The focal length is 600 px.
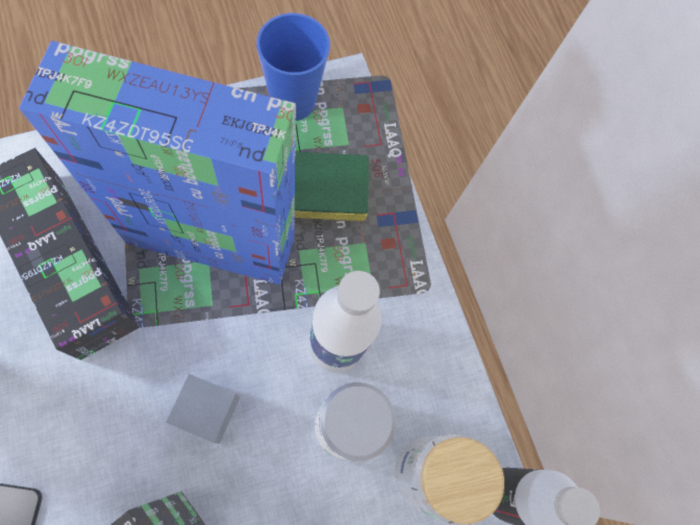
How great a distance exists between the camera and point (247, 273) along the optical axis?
2.158 feet

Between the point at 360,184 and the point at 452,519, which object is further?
the point at 360,184

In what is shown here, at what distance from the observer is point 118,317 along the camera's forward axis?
57.5 cm

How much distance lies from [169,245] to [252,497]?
0.273 metres

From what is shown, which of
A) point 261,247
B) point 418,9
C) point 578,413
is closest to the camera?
point 261,247

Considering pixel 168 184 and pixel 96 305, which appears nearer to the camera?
pixel 168 184

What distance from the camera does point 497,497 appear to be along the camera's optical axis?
49.6cm

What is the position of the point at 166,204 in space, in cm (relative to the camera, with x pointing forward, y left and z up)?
(51.1, 15.9, 5.0)

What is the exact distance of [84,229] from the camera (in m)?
0.639

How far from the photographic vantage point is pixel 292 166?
0.495 m

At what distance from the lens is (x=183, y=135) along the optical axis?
1.328 ft

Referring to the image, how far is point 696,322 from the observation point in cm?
83.6

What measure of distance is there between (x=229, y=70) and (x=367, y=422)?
1.447m

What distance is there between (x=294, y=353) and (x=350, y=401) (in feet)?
0.475

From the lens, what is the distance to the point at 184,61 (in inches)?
67.89

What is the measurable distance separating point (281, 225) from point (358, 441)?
198 millimetres

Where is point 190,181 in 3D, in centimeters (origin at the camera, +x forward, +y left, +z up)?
(45.0, 12.2, 6.1)
